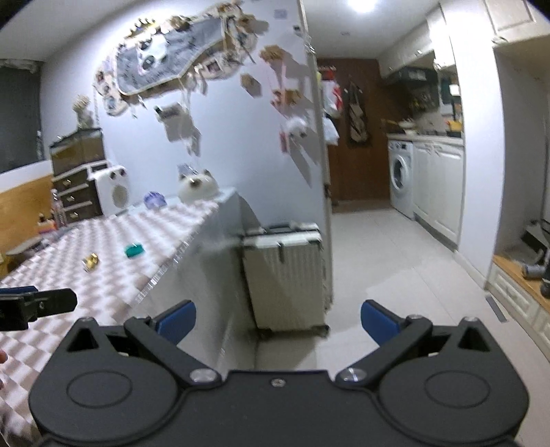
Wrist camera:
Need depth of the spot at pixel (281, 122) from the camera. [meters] 1.079 m
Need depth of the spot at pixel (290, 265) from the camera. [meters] 1.089 m
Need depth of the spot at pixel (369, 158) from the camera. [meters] 3.059 m
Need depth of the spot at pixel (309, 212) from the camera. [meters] 1.233 m
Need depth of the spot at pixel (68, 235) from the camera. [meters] 0.818 m
